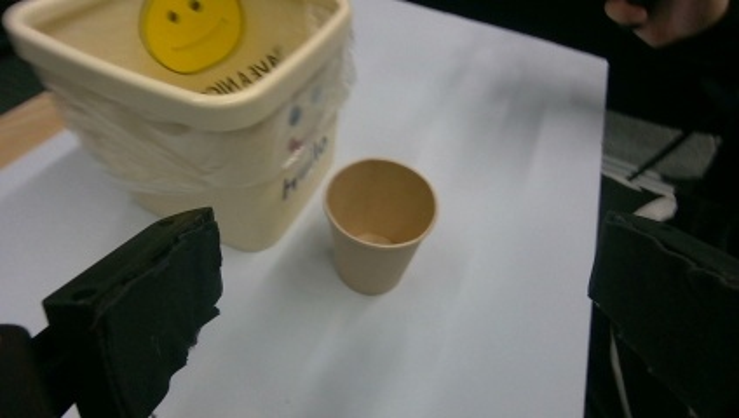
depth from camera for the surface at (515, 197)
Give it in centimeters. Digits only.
36.4

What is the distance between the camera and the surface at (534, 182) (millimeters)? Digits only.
379

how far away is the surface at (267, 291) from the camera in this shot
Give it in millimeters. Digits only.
282

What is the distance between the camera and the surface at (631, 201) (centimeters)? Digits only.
43.7

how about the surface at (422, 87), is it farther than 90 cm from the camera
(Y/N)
N

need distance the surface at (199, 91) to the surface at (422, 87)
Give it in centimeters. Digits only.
25.7

